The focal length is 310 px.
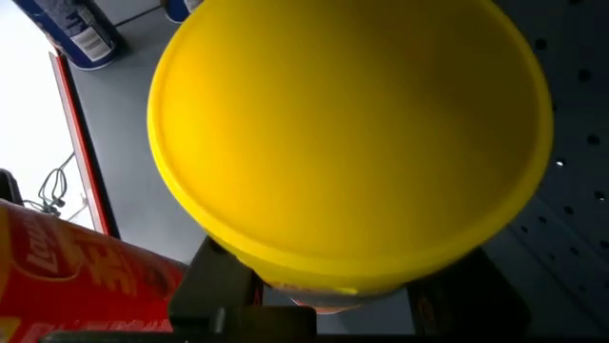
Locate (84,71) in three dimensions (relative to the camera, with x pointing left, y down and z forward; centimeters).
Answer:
(26.0, -12.0, 37.6)

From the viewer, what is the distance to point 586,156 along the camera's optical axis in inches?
6.84

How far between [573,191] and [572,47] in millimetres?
89

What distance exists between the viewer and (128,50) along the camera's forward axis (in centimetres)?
38.6

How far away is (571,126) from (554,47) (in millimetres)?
45

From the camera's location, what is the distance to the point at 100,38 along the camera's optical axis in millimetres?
350

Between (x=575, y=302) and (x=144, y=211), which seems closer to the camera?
(x=575, y=302)

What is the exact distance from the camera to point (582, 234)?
0.660ft

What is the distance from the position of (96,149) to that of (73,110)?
6.7 centimetres

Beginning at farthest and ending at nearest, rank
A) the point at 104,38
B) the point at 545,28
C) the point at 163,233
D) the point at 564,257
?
the point at 104,38 → the point at 163,233 → the point at 564,257 → the point at 545,28

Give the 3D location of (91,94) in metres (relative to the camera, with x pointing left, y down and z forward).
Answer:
(0.239, -0.089, 0.359)

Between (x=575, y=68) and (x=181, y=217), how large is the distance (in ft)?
0.955

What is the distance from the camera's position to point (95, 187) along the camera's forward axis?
1.008 ft

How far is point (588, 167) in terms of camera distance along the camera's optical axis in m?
0.176

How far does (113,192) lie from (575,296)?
393 millimetres

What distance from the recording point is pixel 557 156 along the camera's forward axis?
0.189 m

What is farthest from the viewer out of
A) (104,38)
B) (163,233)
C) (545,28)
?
(104,38)

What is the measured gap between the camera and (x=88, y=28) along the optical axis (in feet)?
1.096

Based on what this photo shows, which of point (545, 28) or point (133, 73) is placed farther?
point (133, 73)

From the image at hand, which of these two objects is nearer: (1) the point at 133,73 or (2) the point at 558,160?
(2) the point at 558,160

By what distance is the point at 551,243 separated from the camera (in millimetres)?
227

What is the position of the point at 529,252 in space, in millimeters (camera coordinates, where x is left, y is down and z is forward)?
(-179, 62, 248)

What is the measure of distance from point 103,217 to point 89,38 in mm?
199
